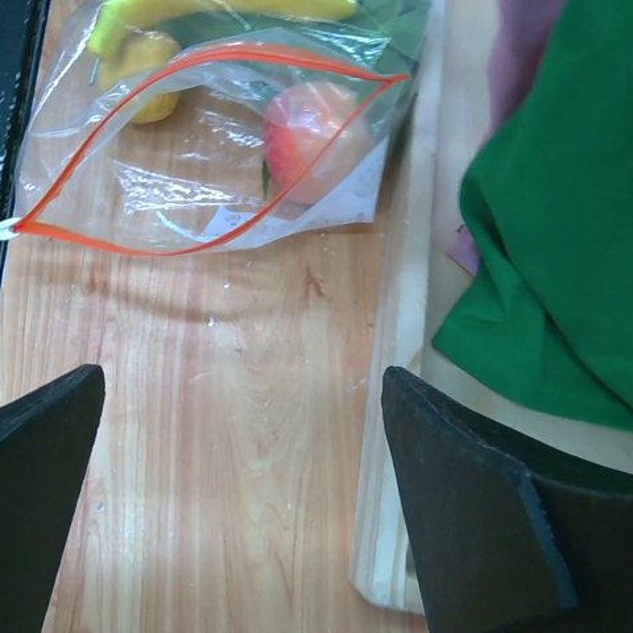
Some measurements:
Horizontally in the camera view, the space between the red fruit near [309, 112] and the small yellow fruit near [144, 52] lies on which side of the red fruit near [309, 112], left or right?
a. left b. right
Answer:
a
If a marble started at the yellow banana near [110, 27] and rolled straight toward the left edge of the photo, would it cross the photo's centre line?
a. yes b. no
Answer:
b
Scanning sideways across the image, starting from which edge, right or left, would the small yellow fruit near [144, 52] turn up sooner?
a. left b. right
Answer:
a
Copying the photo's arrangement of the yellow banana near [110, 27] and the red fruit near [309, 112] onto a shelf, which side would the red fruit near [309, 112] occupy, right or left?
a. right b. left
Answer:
a
